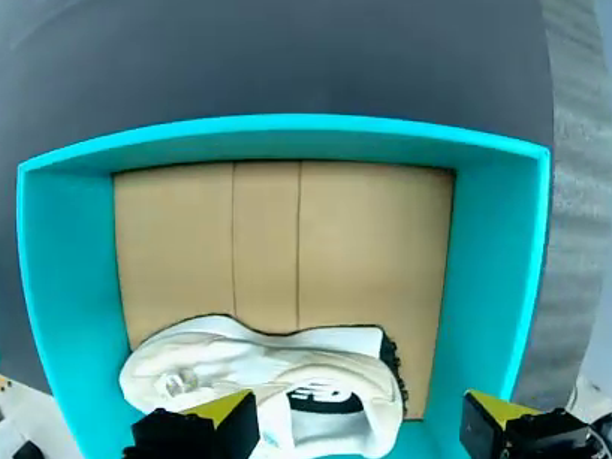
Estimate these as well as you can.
How far back from the lens is pixel column 297, row 226? About 0.295 m
depth from camera for pixel column 485, row 325 About 0.200 m
How far does the camera sit from pixel column 202, row 96? About 0.292 m
I want the one farther from the camera, pixel column 470, row 117 or pixel column 308, row 444. Pixel column 470, row 117
distance camera pixel column 440, row 438 About 0.248 m
How far is pixel column 470, row 117 from pixel column 485, row 325? About 0.205 m
